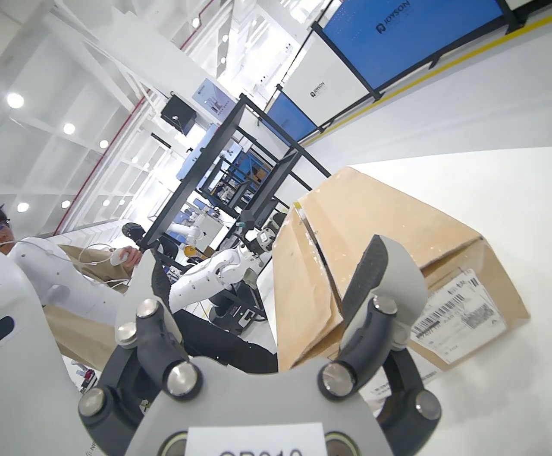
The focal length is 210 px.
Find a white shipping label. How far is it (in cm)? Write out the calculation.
Pixel: (457, 315)
Edges: (419, 345), (491, 296)
Apparent span = sqrt((491 - 419)^2 + (345 - 296)^2) = 87 px
Actual span: about 8.8 cm
Depth = focal length * actual span / apparent span = 210 * 8.8 / 87 = 21.2 cm
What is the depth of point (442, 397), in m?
0.234
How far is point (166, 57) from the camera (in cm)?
329.7
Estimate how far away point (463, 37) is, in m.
1.498
